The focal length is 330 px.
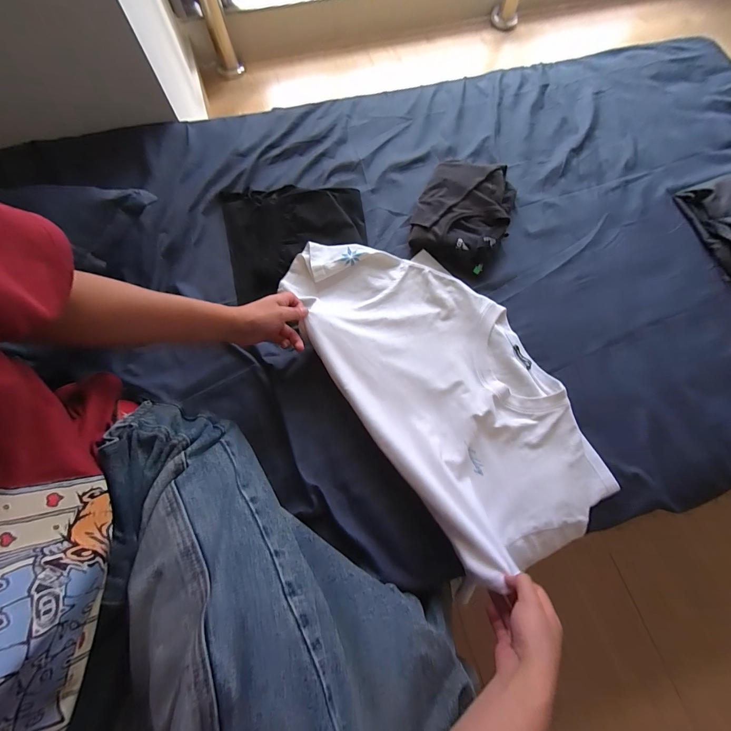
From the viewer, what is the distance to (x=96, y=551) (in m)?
0.250

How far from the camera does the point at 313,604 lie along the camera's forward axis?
295 millimetres

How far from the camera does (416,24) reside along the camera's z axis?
4.407 ft

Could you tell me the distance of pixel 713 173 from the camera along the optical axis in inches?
27.26

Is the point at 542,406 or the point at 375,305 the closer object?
the point at 542,406

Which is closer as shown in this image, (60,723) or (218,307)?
(60,723)

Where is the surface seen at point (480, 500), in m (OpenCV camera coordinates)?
(0.171, 0.200, 0.491)

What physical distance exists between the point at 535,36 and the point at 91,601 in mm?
2150

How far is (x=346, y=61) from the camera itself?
51.37 inches

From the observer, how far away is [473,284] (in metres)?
0.620

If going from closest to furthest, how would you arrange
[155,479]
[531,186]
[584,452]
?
[155,479]
[584,452]
[531,186]

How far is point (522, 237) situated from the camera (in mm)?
666

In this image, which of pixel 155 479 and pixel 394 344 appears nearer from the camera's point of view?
pixel 155 479

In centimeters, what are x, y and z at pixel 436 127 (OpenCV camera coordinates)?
(16.0, -53.6, 74.1)

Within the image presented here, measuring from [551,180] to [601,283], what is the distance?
0.832 feet

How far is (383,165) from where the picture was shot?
707 millimetres

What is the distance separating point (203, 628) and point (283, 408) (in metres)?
0.319

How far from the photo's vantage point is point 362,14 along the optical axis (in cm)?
129.2

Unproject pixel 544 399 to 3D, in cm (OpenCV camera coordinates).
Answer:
(29.2, 5.6, 53.7)

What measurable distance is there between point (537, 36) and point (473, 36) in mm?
274

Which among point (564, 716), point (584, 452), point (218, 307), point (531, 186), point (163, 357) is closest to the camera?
point (218, 307)

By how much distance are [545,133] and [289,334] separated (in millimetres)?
726

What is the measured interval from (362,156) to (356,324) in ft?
1.329
